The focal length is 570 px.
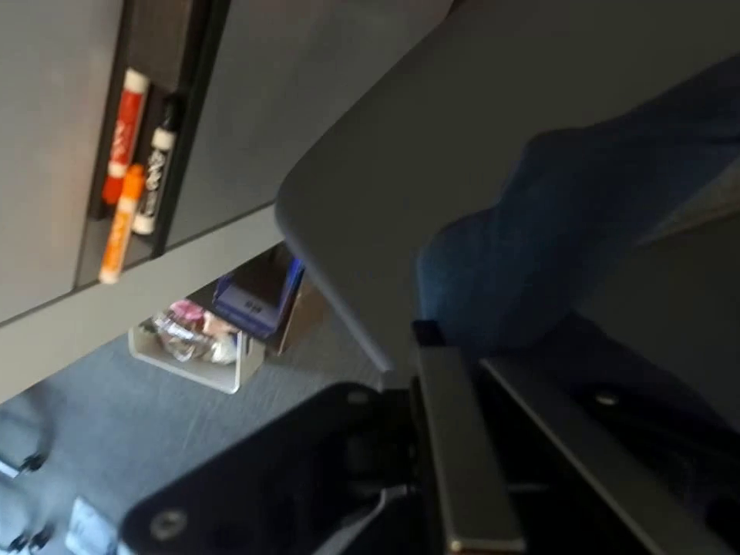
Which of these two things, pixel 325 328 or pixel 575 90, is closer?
pixel 575 90

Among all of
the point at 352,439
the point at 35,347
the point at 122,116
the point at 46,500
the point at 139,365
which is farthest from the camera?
the point at 46,500

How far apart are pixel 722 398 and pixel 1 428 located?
284.4 cm

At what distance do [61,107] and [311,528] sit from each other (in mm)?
406

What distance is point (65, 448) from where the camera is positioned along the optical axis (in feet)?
7.658

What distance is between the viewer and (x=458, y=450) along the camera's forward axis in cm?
9.5

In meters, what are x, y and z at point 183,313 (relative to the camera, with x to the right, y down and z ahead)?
(-0.525, 0.101, 1.566)

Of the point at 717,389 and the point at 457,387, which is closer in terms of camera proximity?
the point at 457,387

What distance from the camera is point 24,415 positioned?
2.366 m

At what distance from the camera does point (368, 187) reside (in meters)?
0.564

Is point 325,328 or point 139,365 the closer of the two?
point 325,328

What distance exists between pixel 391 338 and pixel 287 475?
0.515m

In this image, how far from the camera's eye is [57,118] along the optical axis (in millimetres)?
407

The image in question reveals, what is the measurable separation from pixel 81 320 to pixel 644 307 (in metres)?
0.532

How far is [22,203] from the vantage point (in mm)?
422

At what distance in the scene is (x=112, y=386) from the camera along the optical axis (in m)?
2.064

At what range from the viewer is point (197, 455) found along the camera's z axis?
78.36 inches

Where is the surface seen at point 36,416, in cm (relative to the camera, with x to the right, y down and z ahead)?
(-141.9, 59.3, 233.2)

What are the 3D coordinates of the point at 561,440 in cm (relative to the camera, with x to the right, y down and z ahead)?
(3.3, 2.8, 10.0)

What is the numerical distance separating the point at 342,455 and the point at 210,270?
0.729m

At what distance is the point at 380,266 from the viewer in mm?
584

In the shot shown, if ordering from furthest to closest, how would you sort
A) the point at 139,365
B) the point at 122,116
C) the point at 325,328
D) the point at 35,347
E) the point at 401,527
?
the point at 139,365, the point at 325,328, the point at 35,347, the point at 122,116, the point at 401,527

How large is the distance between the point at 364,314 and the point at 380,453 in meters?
0.490
